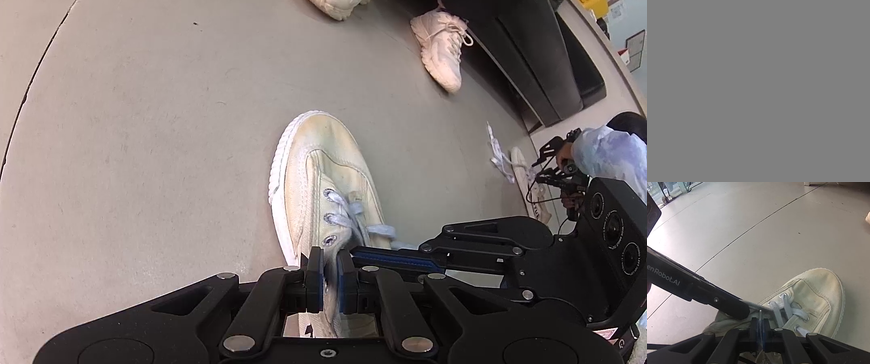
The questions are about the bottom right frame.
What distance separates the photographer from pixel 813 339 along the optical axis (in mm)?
78

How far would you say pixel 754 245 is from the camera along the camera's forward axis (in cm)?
33.7

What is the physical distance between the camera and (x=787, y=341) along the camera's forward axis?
7.9 centimetres

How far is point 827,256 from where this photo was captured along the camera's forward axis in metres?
0.266

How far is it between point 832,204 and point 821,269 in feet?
1.071

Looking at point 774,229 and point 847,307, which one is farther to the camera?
point 774,229

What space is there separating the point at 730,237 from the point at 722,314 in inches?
10.57

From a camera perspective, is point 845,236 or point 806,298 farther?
point 845,236

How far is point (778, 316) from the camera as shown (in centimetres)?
15.3

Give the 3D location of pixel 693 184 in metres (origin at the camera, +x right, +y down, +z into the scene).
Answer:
(-0.673, -0.942, 1.320)

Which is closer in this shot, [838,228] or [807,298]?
[807,298]

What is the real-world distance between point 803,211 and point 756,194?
27.7 centimetres

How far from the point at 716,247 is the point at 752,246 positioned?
0.098 metres

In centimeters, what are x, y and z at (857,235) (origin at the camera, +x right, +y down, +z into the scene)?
(22.3, -9.0, 29.0)

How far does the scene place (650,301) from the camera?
30.4 cm

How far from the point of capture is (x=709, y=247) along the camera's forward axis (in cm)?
38.4

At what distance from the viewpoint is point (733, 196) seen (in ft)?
2.101

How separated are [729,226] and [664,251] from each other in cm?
24.8

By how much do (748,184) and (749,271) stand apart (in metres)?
0.662

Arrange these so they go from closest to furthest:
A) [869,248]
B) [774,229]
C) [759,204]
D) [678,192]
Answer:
[869,248] < [774,229] < [759,204] < [678,192]

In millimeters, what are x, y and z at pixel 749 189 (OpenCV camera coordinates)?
(-41, -402, 666)

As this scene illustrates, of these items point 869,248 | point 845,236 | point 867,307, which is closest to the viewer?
point 867,307

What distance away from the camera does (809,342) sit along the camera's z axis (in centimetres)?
7.8
